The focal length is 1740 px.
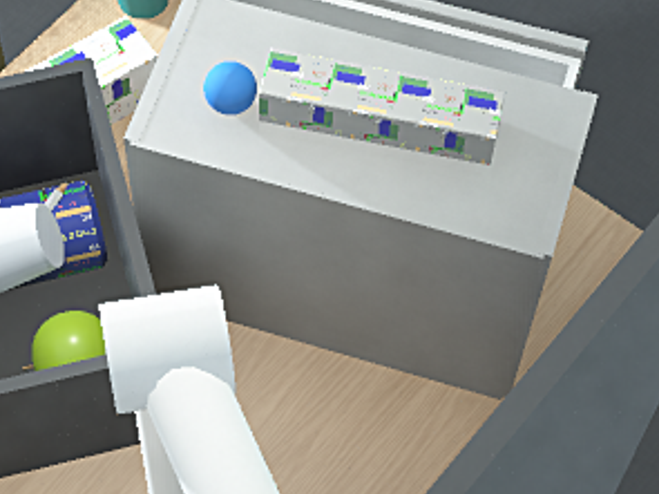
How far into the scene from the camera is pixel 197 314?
105.4 cm

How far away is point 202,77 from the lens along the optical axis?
4.630ft

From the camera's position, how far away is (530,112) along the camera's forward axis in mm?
1404

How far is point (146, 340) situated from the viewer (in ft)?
3.428

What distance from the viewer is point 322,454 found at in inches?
60.74

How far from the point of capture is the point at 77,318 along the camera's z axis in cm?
151.4

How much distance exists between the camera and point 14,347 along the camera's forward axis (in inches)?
62.24

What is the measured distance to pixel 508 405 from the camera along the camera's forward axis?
1.162m

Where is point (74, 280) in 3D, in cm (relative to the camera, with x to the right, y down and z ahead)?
(-23.8, 3.1, 161.6)

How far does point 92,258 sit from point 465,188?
384 mm

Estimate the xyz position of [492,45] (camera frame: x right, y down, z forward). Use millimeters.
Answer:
(137, -168, 1469)
